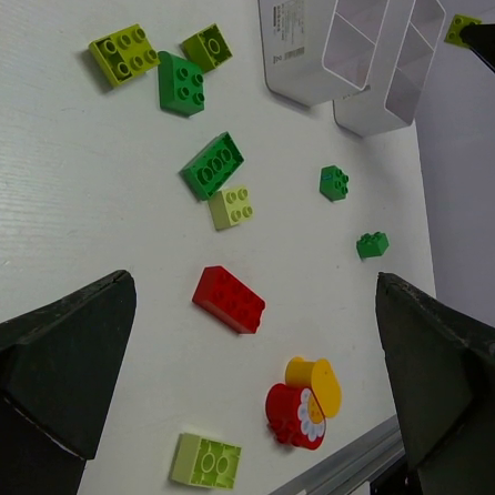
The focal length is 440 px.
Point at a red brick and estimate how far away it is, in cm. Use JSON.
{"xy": [229, 297], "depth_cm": 35.7}
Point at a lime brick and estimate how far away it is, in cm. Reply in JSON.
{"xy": [205, 460], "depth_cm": 32.1}
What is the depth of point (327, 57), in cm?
50.6
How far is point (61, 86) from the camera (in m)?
0.29
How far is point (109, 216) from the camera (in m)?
0.30
